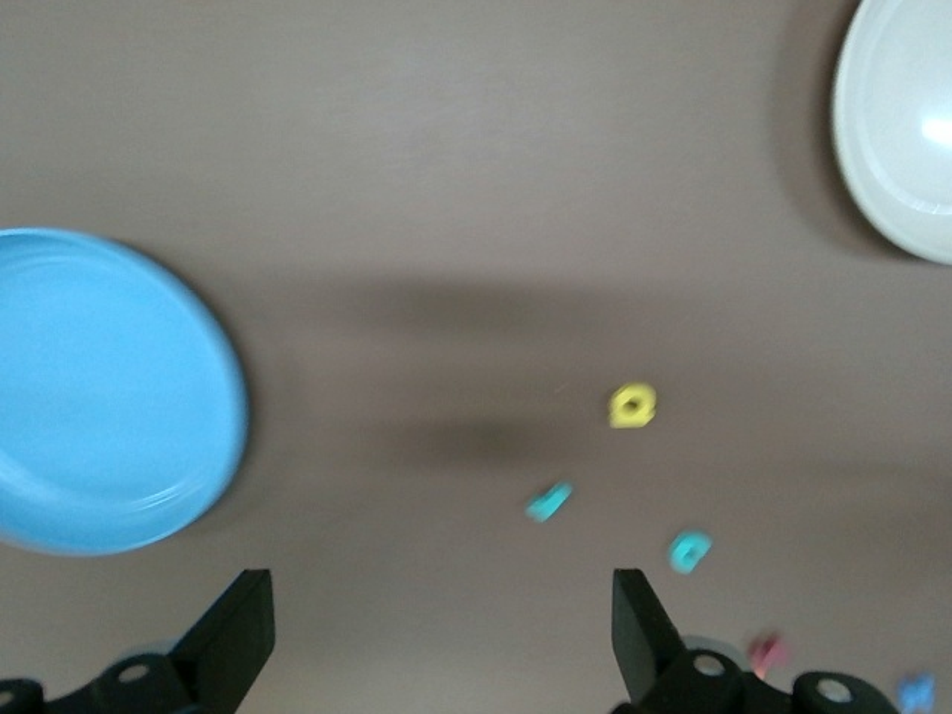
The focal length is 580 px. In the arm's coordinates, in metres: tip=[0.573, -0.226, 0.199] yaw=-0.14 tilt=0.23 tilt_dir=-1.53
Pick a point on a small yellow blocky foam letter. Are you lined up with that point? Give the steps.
Small yellow blocky foam letter: at (632, 406)
Going straight down, the gripper lands at: (449, 360)
Error right in the image ≈ 0.119 m
Error up in the image ≈ -0.036 m
Image right, in the arm's axes = (cos(yaw), sin(yaw)) = (cos(-0.14), sin(-0.14)) = (0.990, -0.140)
Image up, in the arm's axes = (-sin(yaw), cos(yaw)) = (0.140, 0.990)
Move = error right × image right + error up × image up = 0.119 × (0.990, -0.140) + (-0.036) × (0.140, 0.990) = (0.113, -0.052) m
Goal = tip + move = (0.573, -0.226) + (0.113, -0.052) = (0.686, -0.278) m
Length of the move = √(0.113² + (-0.052)²) = 0.124 m
Lined up (within 0.02 m)? 0.124 ≥ 0.02, so no
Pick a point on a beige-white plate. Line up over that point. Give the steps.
Beige-white plate: at (900, 125)
Going straight down, the gripper lands at: (449, 360)
Error right in the image ≈ 0.261 m
Error up in the image ≈ 0.134 m
Image right, in the arm's axes = (cos(yaw), sin(yaw)) = (cos(-0.14), sin(-0.14)) = (0.990, -0.140)
Image up, in the arm's axes = (-sin(yaw), cos(yaw)) = (0.140, 0.990)
Move = error right × image right + error up × image up = 0.261 × (0.990, -0.140) + 0.134 × (0.140, 0.990) = (0.277, 0.096) m
Goal = tip + move = (0.573, -0.226) + (0.277, 0.096) = (0.850, -0.130) m
Length of the move = √(0.277² + 0.096²) = 0.293 m
Lined up before the move (within 0.02 m)? 0.293 ≥ 0.02, so no
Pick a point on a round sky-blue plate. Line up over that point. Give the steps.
Round sky-blue plate: at (104, 390)
Going straight down, the gripper lands at: (449, 360)
Error right in the image ≈ -0.213 m
Error up in the image ≈ -0.011 m
Image right, in the arm's axes = (cos(yaw), sin(yaw)) = (cos(-0.14), sin(-0.14)) = (0.990, -0.140)
Image up, in the arm's axes = (-sin(yaw), cos(yaw)) = (0.140, 0.990)
Move = error right × image right + error up × image up = -0.213 × (0.990, -0.140) + (-0.011) × (0.140, 0.990) = (-0.212, 0.019) m
Goal = tip + move = (0.573, -0.226) + (-0.212, 0.019) = (0.361, -0.207) m
Length of the move = √((-0.212)² + 0.019²) = 0.213 m
Lined up before the move (within 0.02 m)? 0.213 ≥ 0.02, so no
